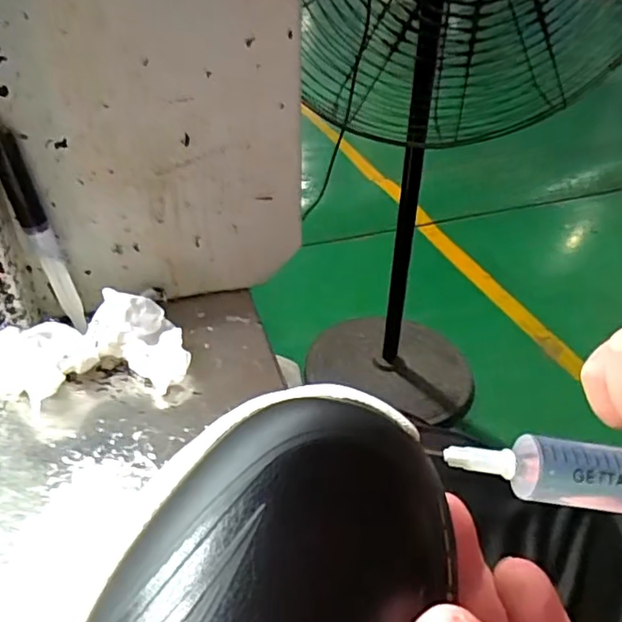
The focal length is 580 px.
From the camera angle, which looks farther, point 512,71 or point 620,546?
point 512,71

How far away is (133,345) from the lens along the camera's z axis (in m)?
0.383

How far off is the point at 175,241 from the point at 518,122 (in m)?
0.786

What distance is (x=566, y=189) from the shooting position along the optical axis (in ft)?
7.742

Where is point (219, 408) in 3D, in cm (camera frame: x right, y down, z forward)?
(-5.7, 6.0, 35.8)

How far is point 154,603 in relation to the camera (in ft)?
0.350

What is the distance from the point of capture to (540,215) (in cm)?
224.1

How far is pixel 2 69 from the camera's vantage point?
32.6 cm

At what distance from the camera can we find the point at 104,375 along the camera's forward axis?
0.380m

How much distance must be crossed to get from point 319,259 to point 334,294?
0.438 ft

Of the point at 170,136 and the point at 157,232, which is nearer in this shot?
the point at 170,136

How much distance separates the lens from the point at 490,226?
2.147 metres

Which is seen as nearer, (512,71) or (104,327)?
(104,327)

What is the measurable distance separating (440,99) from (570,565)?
2.601 feet

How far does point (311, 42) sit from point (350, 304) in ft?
3.689

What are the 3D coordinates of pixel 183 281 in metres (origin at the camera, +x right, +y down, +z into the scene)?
(-0.098, -0.023, 0.442)

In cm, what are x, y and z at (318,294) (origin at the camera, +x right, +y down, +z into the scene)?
(2.4, -5.3, 188.1)

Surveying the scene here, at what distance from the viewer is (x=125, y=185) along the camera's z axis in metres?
0.385

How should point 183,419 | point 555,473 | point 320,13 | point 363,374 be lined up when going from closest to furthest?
point 555,473 → point 183,419 → point 320,13 → point 363,374

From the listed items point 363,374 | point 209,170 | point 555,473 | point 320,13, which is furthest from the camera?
point 363,374

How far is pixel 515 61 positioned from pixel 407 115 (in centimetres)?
18.3

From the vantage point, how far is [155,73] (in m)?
0.350

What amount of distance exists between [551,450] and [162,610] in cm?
10.0
